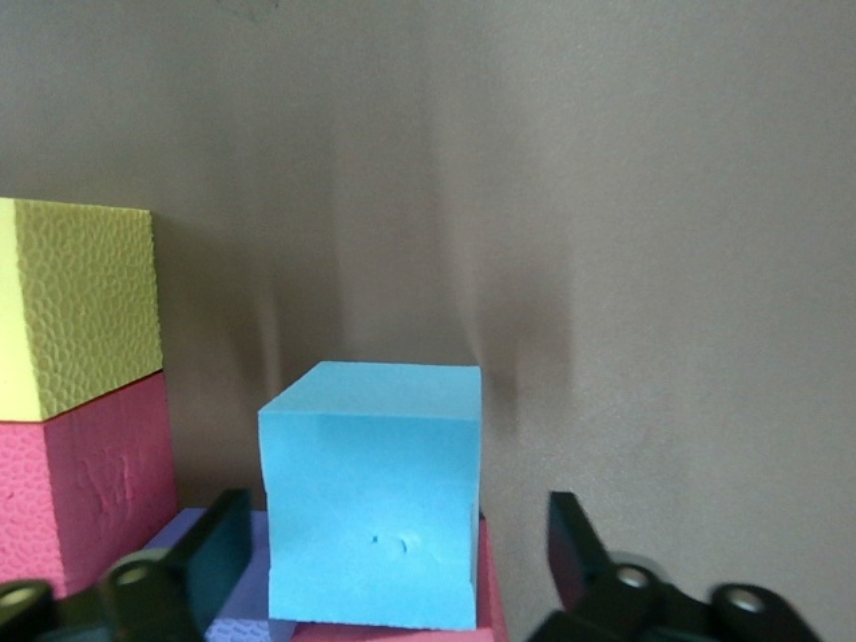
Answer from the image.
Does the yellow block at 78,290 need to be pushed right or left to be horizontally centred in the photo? Right
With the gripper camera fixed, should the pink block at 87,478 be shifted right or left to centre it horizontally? Right
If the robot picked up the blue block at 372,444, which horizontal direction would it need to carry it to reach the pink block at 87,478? Left
